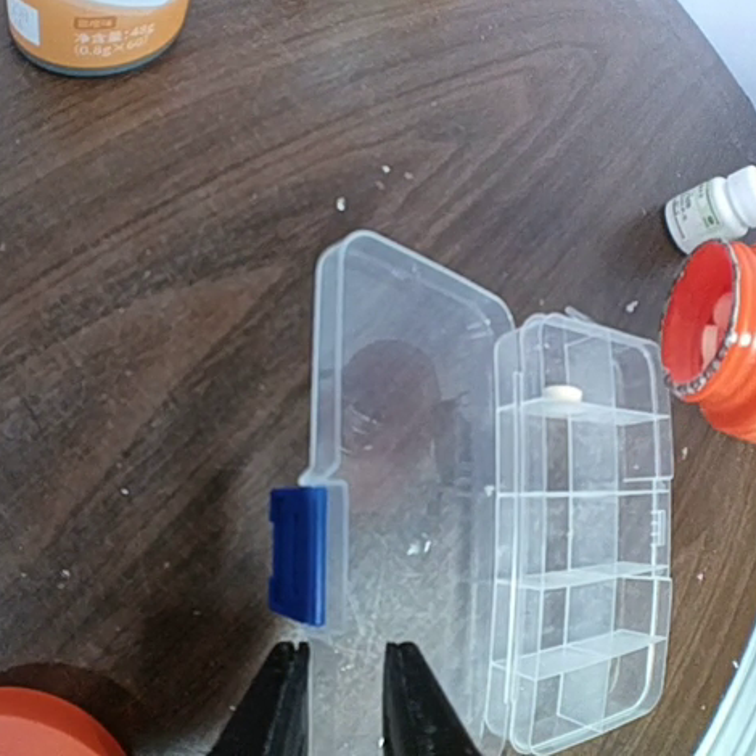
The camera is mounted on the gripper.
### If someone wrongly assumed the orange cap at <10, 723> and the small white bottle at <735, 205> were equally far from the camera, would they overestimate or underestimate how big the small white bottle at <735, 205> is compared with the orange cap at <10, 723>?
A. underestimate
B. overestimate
A.

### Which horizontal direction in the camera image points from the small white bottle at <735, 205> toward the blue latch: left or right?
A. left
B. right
A.

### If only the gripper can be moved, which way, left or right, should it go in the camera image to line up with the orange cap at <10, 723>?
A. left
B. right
A.

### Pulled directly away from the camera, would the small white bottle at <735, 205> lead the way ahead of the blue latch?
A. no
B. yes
B.

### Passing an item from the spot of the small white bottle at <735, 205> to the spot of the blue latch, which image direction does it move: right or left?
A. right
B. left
B.

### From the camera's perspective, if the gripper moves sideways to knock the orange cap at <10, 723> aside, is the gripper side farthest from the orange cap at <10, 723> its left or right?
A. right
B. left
A.

